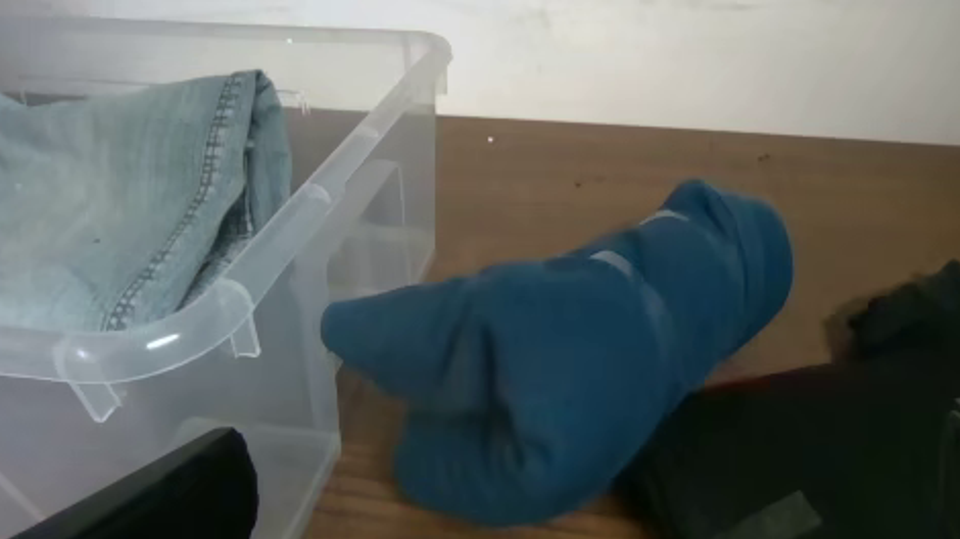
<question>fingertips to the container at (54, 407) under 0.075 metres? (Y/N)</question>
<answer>N</answer>
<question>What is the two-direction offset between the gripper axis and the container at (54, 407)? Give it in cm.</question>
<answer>It's 14.4 centimetres to the left and 5.2 centimetres down in the gripper's frame.</answer>
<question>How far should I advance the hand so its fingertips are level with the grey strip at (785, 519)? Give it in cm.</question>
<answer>About 8.4 centimetres along the axis.</answer>
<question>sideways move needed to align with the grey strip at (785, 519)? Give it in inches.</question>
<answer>My estimate is 2.8 inches to the right.</answer>
